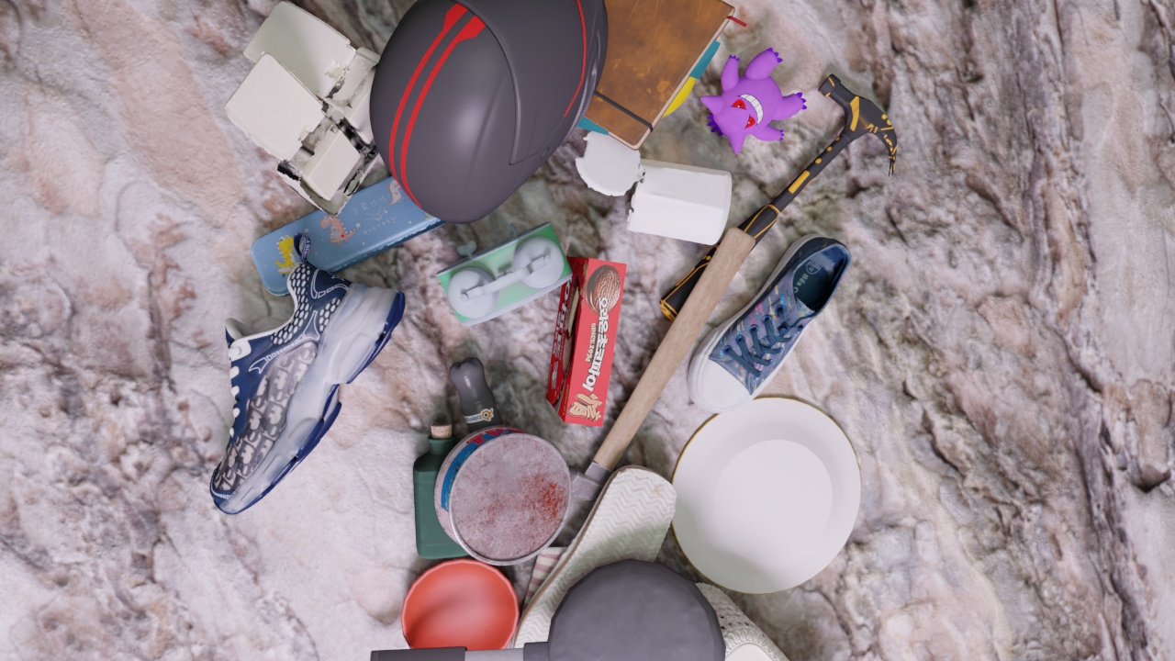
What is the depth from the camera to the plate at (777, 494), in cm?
94.8
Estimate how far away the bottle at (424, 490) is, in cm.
86.1
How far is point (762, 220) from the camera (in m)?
0.885
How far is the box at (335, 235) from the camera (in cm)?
82.7
